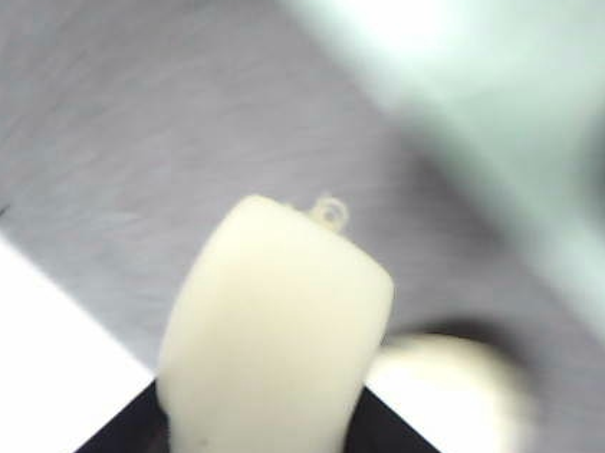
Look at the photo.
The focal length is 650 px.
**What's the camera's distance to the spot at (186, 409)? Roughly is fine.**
The depth is 97 mm.

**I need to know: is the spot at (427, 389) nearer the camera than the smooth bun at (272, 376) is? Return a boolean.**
false

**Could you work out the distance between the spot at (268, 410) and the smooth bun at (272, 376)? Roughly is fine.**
Just about 5 mm.

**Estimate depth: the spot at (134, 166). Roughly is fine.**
Around 232 mm.

